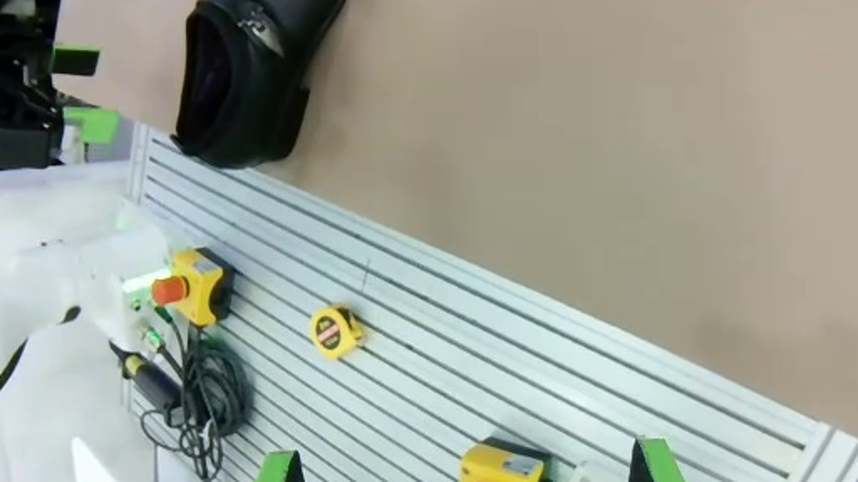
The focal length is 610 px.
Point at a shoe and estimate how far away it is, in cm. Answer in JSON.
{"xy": [258, 25], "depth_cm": 41.0}
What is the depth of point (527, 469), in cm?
54.7
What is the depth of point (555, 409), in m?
0.569
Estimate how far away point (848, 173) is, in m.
0.290
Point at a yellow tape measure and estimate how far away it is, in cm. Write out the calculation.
Position in the image: (335, 330)
Edges: (321, 309), (347, 352)
Span in the image = sqrt((347 - 321)^2 + (352 - 309)^2) = 50 px
True span ≈ 5.8 cm
Distance = focal length * true span / span in the image = 610 * 5.8 / 50 = 70.8 cm
